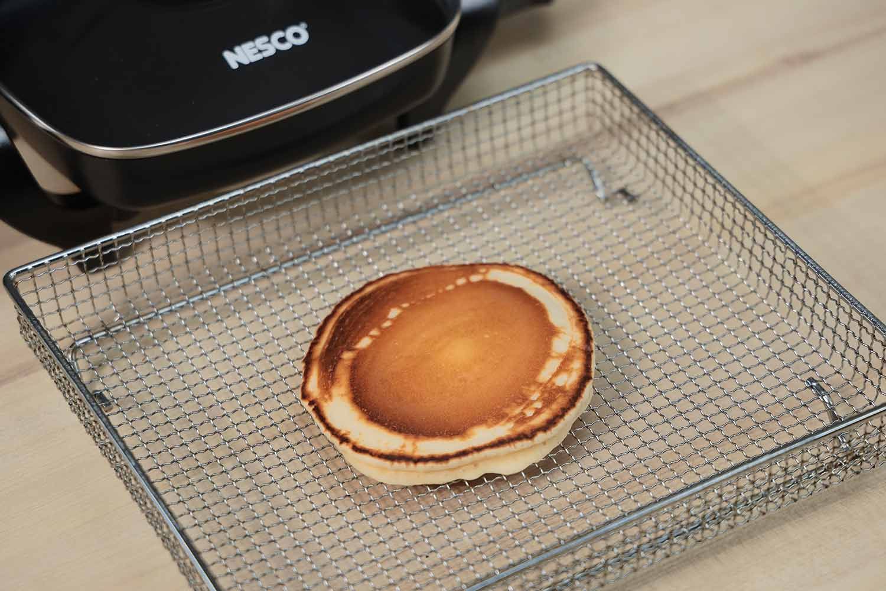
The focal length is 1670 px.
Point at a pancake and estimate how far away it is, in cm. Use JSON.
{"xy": [450, 373], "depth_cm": 60.9}
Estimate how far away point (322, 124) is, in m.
0.656
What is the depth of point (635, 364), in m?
0.631
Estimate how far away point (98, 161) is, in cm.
61.9
